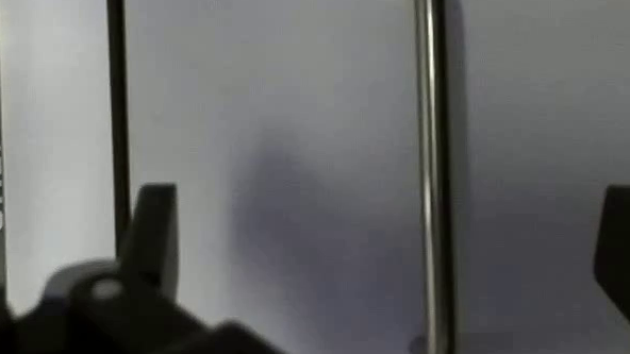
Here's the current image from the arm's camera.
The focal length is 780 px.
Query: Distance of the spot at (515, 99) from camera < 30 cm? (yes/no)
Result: yes
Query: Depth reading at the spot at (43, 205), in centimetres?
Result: approx. 24.8 cm
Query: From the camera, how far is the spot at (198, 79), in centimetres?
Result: approx. 21.3 cm
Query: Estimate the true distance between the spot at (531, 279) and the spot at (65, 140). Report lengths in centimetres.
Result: approx. 14.7 cm
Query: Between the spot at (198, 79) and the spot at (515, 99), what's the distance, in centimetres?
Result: approx. 8.5 cm
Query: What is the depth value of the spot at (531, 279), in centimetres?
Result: approx. 21.0 cm
